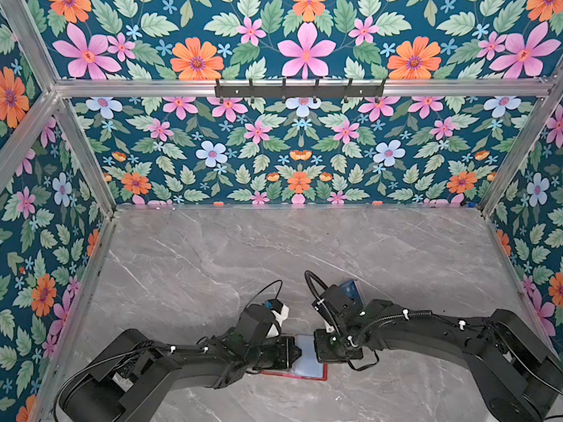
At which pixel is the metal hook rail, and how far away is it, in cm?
(284, 92), 94.4 cm
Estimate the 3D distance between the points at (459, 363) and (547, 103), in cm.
76.6
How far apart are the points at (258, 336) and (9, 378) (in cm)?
56.0
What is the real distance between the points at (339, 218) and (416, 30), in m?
0.53
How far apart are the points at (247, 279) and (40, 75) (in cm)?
68.6
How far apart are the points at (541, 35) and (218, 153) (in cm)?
81.5
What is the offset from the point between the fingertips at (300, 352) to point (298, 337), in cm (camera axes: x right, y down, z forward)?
-0.3, -2.7, 3.3
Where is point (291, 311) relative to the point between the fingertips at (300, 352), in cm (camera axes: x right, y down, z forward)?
-1.8, -7.7, 10.0
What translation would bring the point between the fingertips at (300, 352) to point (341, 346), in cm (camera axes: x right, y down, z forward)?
7.4, -4.7, -13.0
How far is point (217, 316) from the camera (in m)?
0.99
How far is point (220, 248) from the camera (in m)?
1.14
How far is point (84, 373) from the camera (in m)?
0.49
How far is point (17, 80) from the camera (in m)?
0.85
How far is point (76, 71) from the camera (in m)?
0.93
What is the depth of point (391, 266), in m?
1.09
